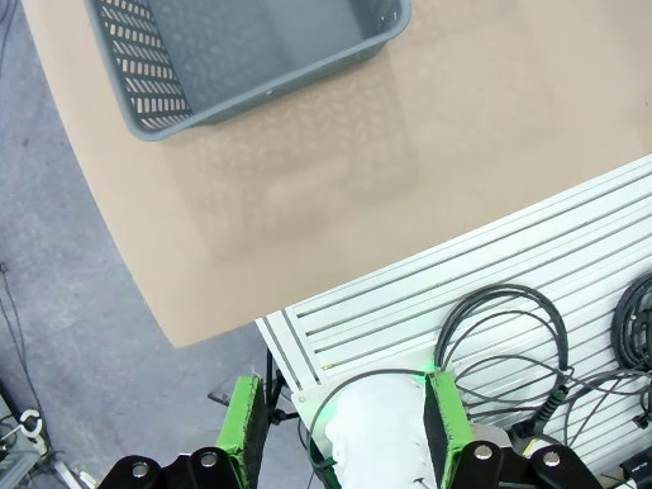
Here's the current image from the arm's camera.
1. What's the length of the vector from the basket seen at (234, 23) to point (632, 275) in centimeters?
63.5 cm
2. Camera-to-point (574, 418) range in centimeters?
63.8 cm
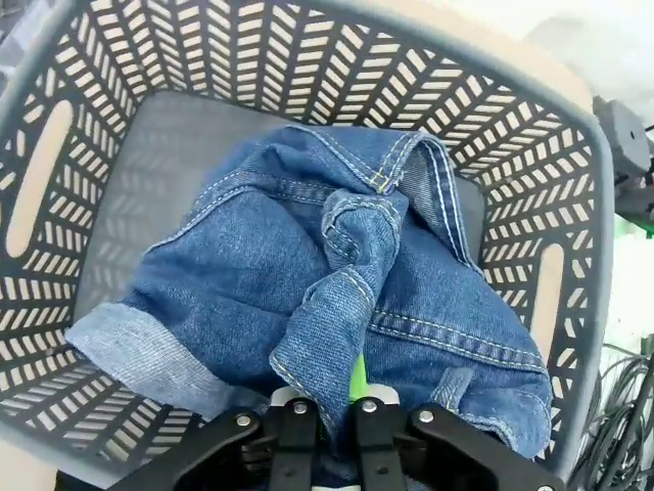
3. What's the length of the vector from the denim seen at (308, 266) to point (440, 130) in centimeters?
13.7 cm
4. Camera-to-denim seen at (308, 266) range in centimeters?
15.5 cm
